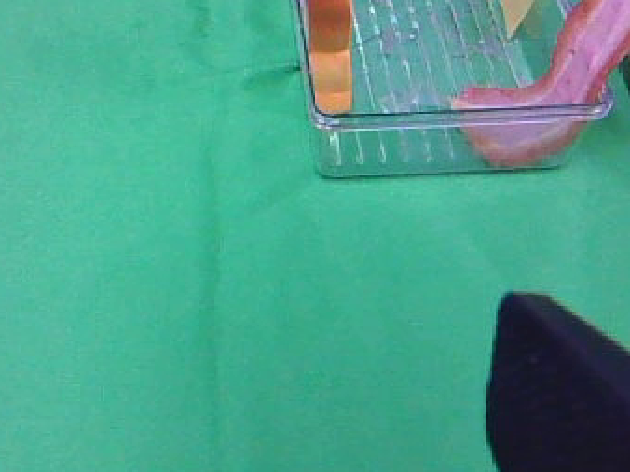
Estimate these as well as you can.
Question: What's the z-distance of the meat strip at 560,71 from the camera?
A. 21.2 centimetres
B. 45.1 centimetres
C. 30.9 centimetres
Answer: B

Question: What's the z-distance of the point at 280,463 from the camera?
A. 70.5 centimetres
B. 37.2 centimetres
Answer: B

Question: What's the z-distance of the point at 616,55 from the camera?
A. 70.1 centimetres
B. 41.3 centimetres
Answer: B

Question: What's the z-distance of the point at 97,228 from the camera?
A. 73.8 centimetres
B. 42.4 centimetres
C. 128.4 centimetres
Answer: B

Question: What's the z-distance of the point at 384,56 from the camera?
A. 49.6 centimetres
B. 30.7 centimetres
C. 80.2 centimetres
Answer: A

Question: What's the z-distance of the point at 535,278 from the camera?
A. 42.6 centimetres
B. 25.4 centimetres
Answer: A

